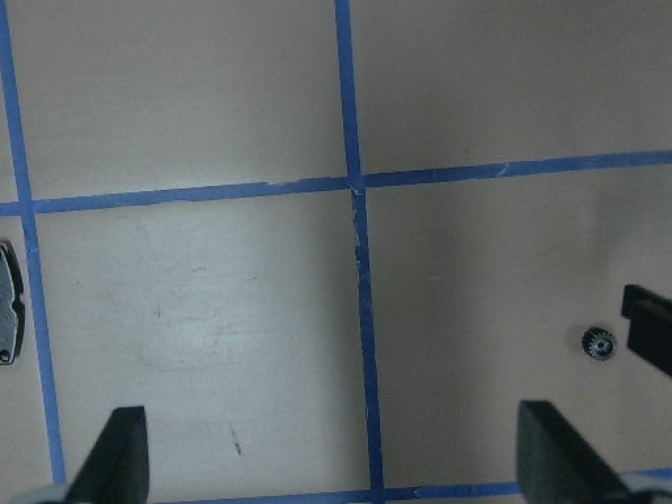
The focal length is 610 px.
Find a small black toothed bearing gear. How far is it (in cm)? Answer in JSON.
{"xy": [599, 343], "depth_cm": 44.1}
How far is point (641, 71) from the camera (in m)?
0.42
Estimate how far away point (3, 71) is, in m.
0.43
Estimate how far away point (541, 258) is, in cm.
43.8
